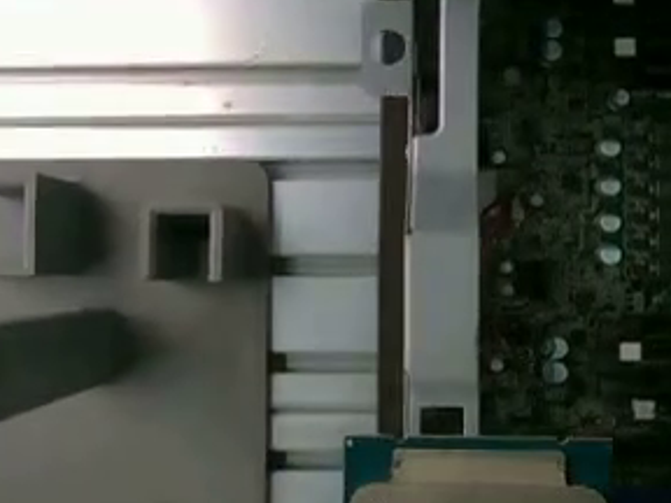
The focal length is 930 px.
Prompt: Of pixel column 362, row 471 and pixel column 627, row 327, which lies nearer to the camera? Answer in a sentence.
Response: Between pixel column 362, row 471 and pixel column 627, row 327, the one that comes first in depth is pixel column 362, row 471.

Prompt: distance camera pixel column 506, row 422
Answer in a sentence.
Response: From where the picture was taken, pixel column 506, row 422 is about 35.6 centimetres away.

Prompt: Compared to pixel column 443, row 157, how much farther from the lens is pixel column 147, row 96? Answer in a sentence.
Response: Relative to pixel column 443, row 157, pixel column 147, row 96 is further back by 17.0 centimetres.

